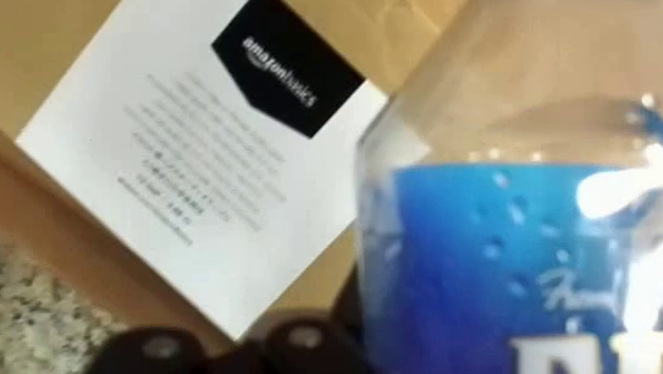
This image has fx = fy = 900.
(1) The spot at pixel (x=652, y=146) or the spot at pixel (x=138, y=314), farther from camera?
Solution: The spot at pixel (x=138, y=314)
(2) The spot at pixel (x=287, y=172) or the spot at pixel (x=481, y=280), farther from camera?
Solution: The spot at pixel (x=287, y=172)
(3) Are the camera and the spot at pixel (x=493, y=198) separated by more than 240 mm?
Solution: No
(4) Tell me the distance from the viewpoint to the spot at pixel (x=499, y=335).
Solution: Around 115 mm
